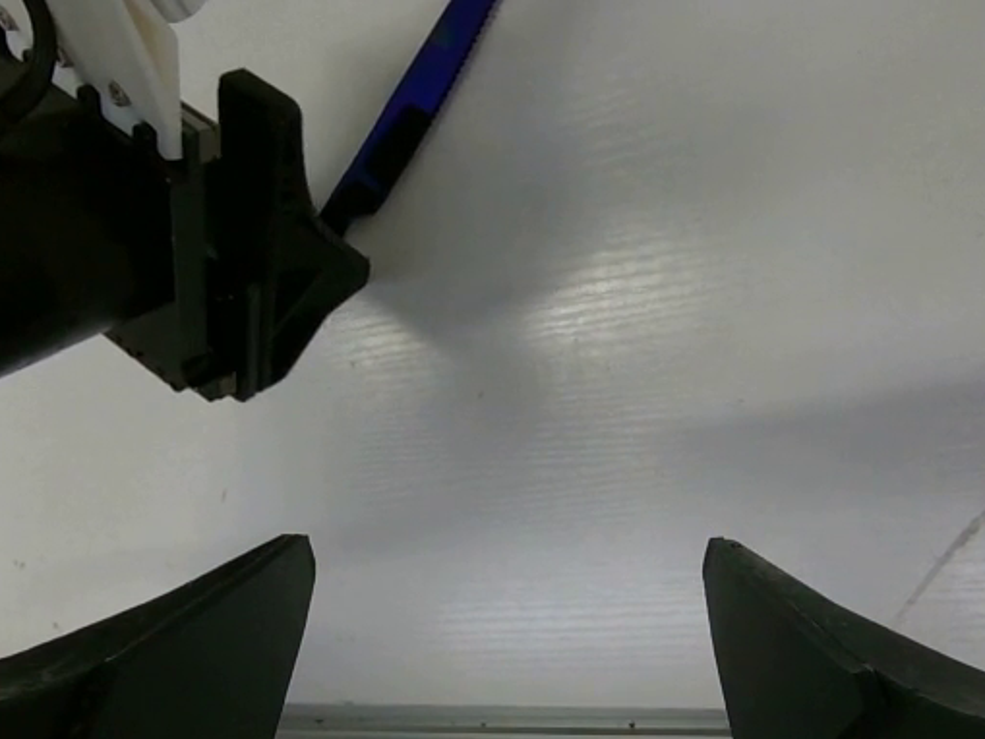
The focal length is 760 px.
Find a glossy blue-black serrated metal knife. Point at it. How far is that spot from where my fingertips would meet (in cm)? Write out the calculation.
Where the fingertips would meet: at (503, 556), depth ≈ 14.9 cm
Glossy blue-black serrated metal knife: at (424, 88), depth ≈ 27.9 cm
Ahead = object depth - fingertip depth = 27.9 - 14.9 = 13.0 cm
Right of the fingertips ≈ -3.5 cm
Down from the fingertips ≈ -15.6 cm
Total distance = sqrt(ahead^2 + right^2 + down^2) = sqrt(13.0^2 + (-3.5)^2 + (-15.6)^2) = 20.6 cm
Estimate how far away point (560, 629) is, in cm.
31.2
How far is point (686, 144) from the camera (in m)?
0.256
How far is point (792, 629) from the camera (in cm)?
9.9
